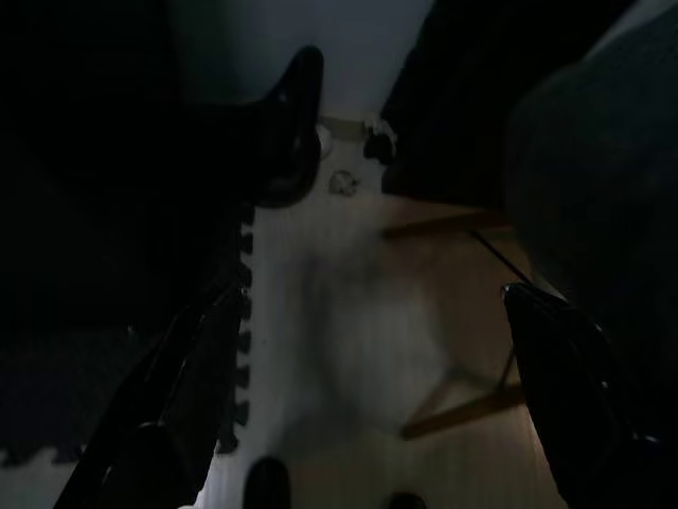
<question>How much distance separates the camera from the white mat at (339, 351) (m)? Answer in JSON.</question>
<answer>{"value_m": 0.687}</answer>
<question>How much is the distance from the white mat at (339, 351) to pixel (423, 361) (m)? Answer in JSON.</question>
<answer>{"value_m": 0.146}</answer>
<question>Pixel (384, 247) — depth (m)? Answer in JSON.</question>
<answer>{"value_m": 0.787}</answer>
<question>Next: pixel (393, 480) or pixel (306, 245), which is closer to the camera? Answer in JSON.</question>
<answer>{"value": "pixel (393, 480)"}</answer>
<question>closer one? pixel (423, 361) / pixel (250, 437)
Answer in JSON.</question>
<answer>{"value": "pixel (250, 437)"}</answer>
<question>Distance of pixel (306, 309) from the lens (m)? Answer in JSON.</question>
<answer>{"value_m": 0.702}</answer>
